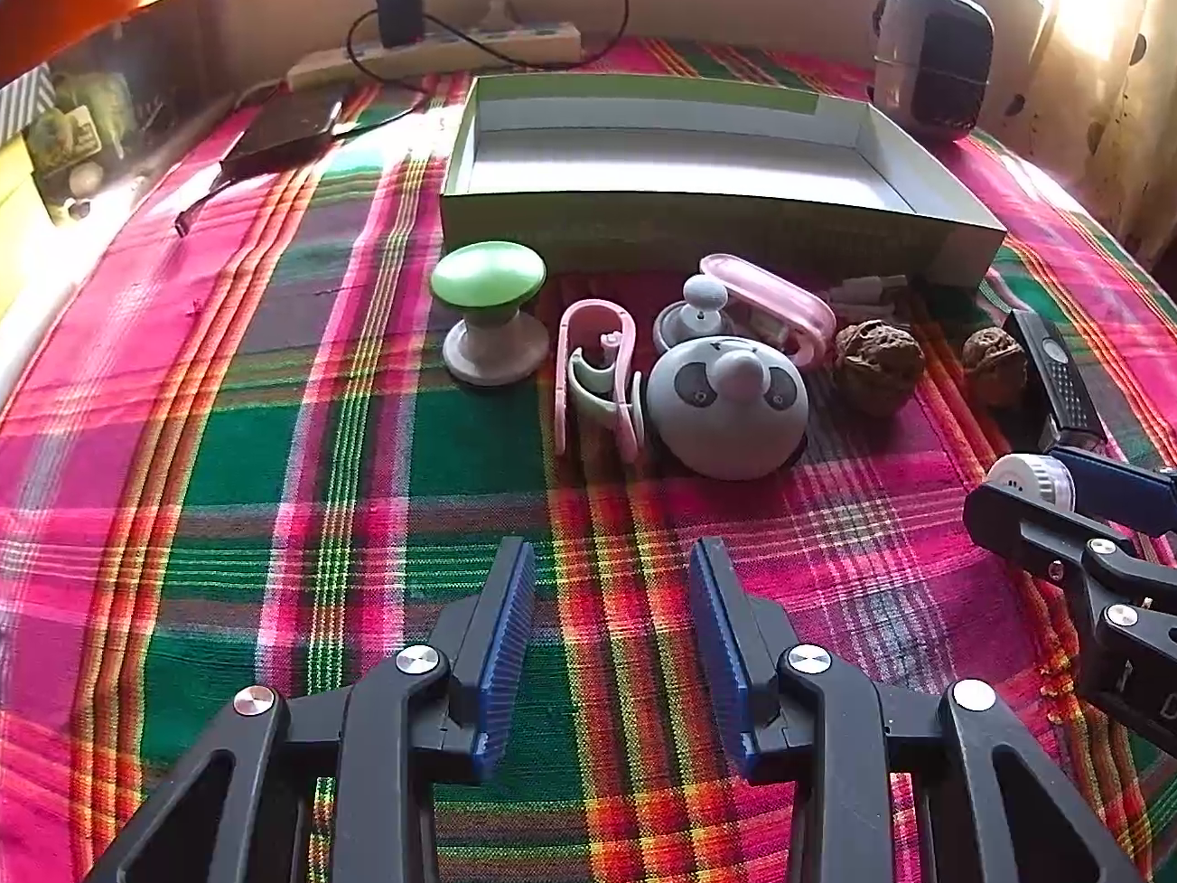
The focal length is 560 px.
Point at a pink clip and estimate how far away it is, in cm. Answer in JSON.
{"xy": [788, 317], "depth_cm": 15.9}
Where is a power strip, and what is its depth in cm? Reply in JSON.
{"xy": [546, 44], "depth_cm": 38.6}
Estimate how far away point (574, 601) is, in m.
0.123
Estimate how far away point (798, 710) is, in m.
0.070
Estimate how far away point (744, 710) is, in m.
0.070
